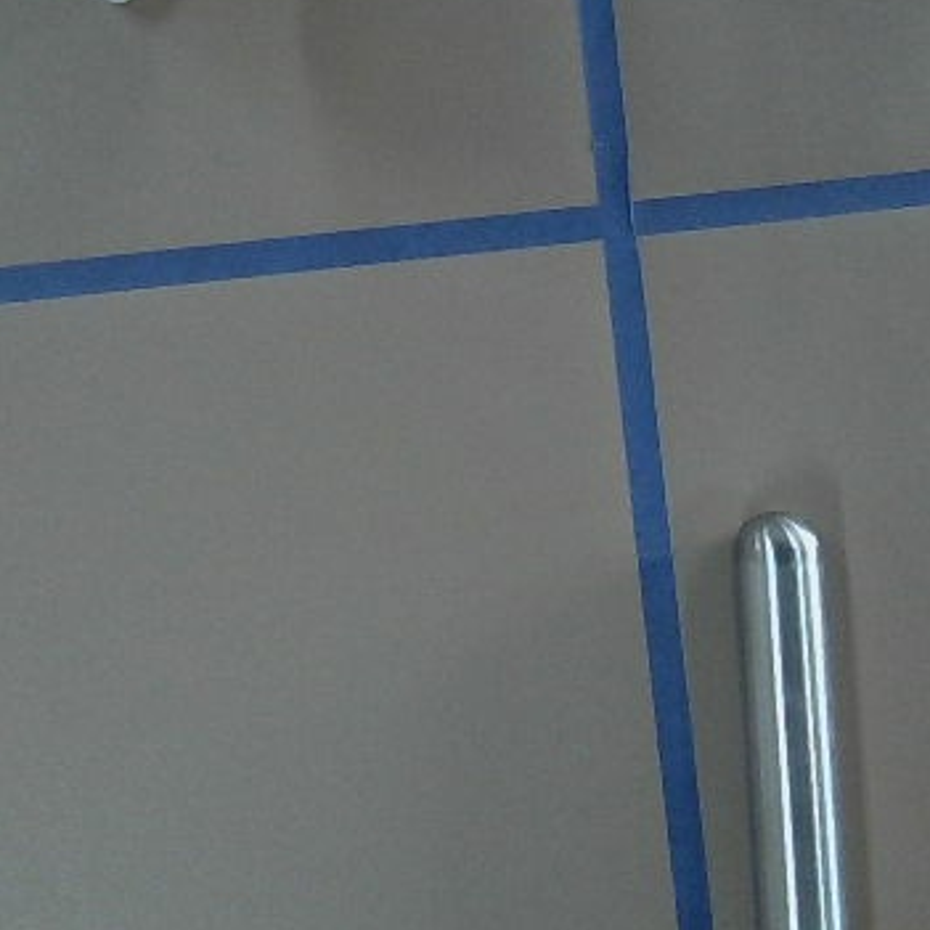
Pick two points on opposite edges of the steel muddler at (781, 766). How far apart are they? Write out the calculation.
Real span ~ 2.5 cm
Edge pixels: (750, 769), (840, 763)
Apparent span = sqrt((840 - 750)**2 + (769 - 763)**2) = 90 px
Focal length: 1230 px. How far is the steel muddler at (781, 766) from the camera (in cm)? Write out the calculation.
Distance = focal length * real span / apparent span = 1230 * 2.5 / 90 = 34.2 cm
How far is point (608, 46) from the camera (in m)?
0.336
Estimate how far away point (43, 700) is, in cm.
32.9
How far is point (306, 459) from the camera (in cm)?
33.2
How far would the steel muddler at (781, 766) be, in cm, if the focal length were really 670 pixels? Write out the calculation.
Distance = focal length * real span / apparent span = 670 * 2.5 / 90 = 18.6 cm
